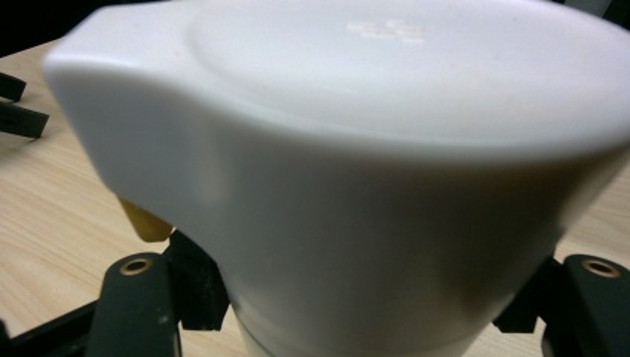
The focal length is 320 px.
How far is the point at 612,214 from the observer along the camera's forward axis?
0.183m

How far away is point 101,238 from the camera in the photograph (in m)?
0.179

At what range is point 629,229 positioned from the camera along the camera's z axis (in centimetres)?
17.4

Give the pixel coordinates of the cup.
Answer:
(357, 170)

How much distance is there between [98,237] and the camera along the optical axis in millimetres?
179

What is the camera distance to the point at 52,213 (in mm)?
192

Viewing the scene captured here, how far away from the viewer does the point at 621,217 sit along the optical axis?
0.180 metres

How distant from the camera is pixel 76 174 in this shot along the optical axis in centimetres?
21.7
